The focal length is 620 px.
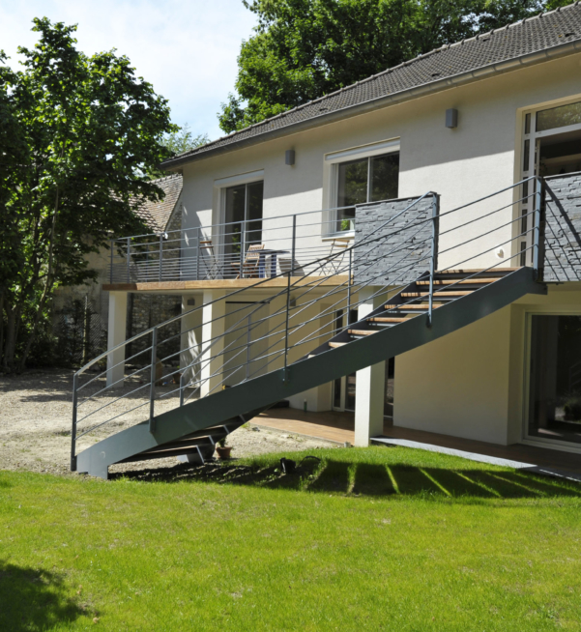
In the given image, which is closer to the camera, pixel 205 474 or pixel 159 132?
pixel 205 474

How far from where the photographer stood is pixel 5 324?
63.0ft

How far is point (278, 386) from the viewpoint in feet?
22.3

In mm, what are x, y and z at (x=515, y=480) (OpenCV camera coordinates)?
(2687, 1966, 7348)

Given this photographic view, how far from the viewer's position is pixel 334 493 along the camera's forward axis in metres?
6.76

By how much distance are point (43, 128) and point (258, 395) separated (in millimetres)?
13452

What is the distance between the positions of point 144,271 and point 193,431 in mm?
10759

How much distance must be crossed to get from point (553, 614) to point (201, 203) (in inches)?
529

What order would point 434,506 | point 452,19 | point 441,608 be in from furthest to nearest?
point 452,19 → point 434,506 → point 441,608

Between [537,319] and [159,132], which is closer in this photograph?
[537,319]

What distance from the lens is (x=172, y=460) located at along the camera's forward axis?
866 cm

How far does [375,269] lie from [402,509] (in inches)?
161

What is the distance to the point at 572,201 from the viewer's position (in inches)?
292

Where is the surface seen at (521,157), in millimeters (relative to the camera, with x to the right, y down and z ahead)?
(3484, -2398, 9289)

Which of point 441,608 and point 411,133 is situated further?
point 411,133

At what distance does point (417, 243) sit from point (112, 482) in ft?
16.5

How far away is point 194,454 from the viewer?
833 cm

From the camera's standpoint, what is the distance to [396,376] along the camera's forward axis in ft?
36.6

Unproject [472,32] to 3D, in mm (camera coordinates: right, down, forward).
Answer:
(7436, -11609, 25203)

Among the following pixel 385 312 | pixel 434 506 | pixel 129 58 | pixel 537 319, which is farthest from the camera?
pixel 129 58

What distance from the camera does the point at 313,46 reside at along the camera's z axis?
2539 centimetres

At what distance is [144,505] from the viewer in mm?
5945

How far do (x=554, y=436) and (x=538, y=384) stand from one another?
831mm
